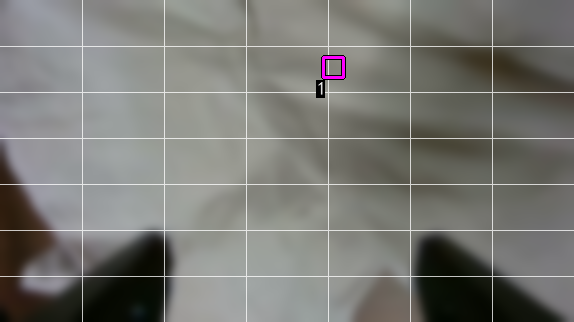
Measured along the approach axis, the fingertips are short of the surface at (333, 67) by 16.1 cm.
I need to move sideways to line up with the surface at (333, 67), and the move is 2.3 cm right.
